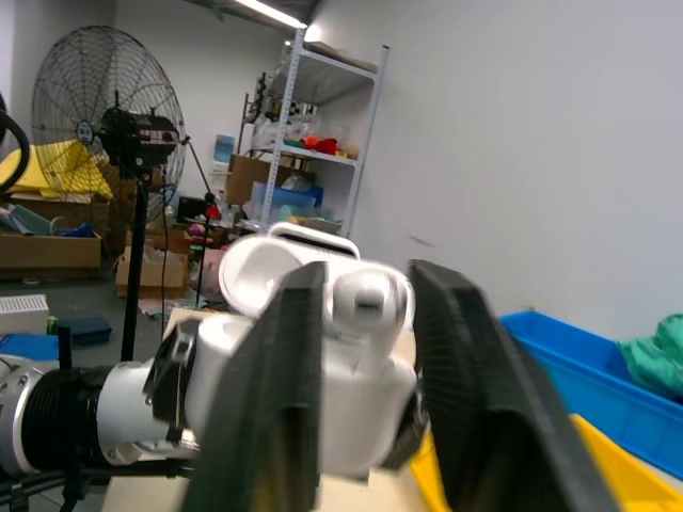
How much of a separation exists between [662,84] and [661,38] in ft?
0.32

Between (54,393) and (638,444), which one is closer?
(54,393)

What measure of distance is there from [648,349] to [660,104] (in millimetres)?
503

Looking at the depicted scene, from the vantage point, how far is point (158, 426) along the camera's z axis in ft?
0.75

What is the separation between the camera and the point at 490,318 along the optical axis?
6.9 cm

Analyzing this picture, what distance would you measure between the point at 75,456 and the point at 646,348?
0.80 m

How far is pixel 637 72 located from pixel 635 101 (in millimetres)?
65

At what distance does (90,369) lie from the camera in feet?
0.83

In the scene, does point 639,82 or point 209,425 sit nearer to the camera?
point 209,425

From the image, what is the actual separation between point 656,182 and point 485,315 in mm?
984

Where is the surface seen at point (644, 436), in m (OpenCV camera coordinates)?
(0.414, 0.247, 0.565)

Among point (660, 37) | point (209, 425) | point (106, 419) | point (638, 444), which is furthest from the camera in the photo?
point (660, 37)

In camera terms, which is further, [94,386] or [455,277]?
[94,386]

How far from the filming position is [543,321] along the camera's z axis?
87.8cm

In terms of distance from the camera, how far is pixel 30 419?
0.23 m

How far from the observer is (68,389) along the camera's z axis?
238 mm

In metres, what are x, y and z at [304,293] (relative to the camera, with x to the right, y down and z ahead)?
(-0.006, 0.007, 0.078)

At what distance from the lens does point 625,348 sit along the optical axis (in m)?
0.73

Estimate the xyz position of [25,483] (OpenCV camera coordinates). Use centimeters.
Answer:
(-17.8, 13.0, 23.5)

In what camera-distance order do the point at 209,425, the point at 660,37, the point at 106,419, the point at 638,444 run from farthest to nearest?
the point at 660,37 > the point at 638,444 > the point at 106,419 > the point at 209,425

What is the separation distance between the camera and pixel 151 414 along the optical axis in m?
0.23

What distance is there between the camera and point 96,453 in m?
0.23

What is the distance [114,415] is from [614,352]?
85.6cm
